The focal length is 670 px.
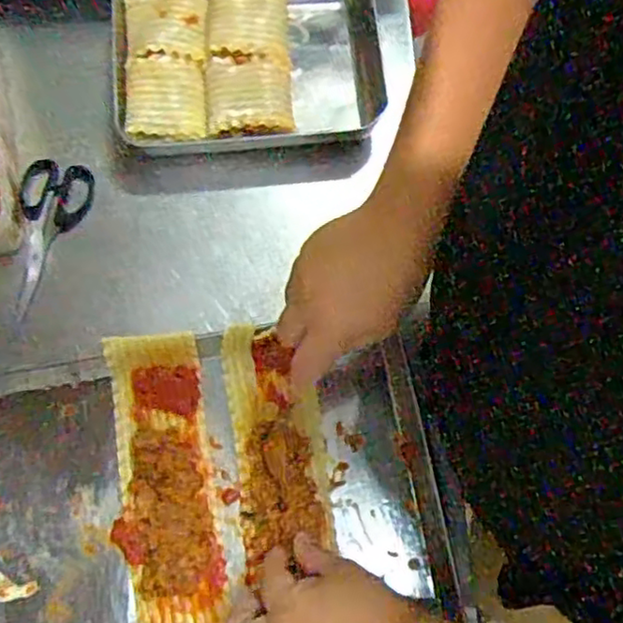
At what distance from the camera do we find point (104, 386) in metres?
0.58

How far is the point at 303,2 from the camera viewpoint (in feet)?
2.26

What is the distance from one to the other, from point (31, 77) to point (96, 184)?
10.8cm

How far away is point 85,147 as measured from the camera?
646 mm

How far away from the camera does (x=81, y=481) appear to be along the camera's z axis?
1.845ft

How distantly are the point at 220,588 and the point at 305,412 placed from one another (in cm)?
16.0

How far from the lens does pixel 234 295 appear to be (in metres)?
0.62

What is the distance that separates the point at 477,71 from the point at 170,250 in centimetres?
33.6

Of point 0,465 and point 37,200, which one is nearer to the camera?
point 0,465

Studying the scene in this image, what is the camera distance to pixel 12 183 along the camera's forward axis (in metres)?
0.62

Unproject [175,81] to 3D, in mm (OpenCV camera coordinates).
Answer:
(-126, -213, 643)

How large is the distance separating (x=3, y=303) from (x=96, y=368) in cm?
10.5

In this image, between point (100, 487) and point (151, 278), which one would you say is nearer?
point (100, 487)

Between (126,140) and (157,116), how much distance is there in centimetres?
3.7

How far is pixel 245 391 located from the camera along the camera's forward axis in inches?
23.13

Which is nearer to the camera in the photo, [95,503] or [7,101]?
[95,503]

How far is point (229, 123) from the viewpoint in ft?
2.08

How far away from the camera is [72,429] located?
0.58 meters

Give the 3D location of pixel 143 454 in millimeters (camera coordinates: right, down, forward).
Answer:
(-138, 118, 551)

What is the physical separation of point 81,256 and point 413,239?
327mm

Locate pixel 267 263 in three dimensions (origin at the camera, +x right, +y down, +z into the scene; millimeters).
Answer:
(-40, -44, 623)
